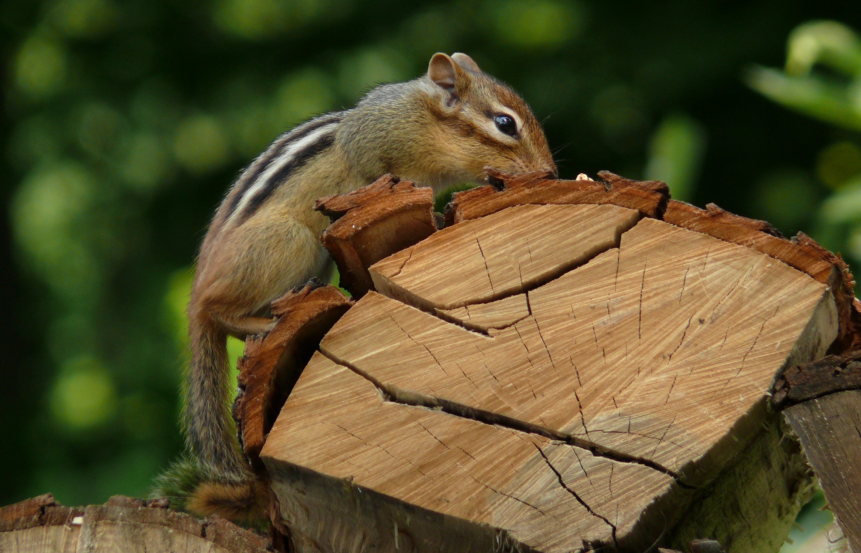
the chipmunk located at x=294, y=250 farther than point x=825, y=449 by (millimeters): 89
the chipmunk located at x=294, y=250 ↔ point x=795, y=310 distance (millimeters): 145
measured depth of point x=795, y=310 (millimeters): 288
point x=276, y=451 z distance from camera (millimeters): 292
sensor-to-point x=850, y=372 distance (millimeters): 279
Distance (point x=276, y=451, point x=850, y=372) (millimeters): 128
